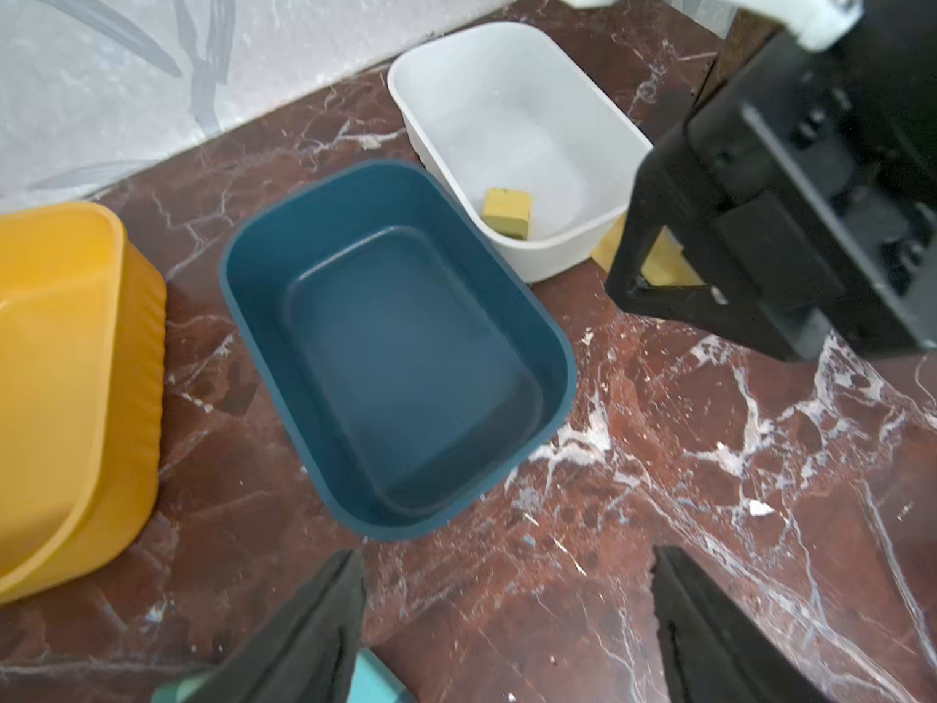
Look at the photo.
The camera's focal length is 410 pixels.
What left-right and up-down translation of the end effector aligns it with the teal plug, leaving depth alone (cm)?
6.8 to the left and 16.4 down
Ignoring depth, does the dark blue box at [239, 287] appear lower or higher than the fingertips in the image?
Higher.
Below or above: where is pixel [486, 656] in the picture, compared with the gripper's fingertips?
Below.
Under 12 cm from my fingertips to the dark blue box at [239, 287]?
No.
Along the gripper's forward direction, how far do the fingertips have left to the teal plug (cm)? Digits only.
5.3
